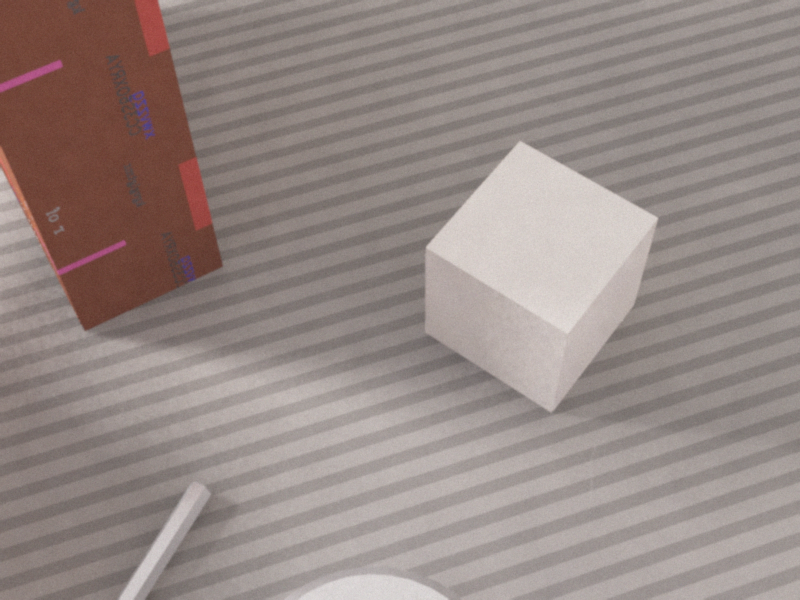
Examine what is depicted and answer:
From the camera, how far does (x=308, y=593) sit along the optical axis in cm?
38.9

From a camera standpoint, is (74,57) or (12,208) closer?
(74,57)

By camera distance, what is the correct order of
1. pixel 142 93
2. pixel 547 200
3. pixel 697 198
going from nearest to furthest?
pixel 142 93 → pixel 547 200 → pixel 697 198

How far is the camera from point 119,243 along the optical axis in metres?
0.450

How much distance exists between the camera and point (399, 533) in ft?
1.430

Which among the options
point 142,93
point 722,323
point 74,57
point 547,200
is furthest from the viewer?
point 722,323

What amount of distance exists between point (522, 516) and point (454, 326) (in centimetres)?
7.3

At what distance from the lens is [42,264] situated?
19.58 inches

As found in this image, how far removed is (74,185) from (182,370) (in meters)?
0.090

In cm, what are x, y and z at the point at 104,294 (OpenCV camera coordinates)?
(-11.1, -0.2, 46.8)

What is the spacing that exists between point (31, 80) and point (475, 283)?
15.8 cm

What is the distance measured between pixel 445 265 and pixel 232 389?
9.8cm

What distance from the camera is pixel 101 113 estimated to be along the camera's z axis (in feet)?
1.296

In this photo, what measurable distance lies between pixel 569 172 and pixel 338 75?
145 mm

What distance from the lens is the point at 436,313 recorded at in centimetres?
46.1

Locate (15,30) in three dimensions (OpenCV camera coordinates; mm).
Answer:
(-109, -76, 353)

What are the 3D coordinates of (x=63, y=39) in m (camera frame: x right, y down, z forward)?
(-0.098, -0.076, 0.364)

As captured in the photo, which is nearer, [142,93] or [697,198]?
[142,93]

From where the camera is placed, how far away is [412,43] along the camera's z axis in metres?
0.557

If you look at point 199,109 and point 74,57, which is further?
point 199,109

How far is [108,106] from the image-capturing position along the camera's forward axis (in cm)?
39.4

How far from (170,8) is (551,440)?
0.888 feet

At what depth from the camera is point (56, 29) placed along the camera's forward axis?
1.181 feet
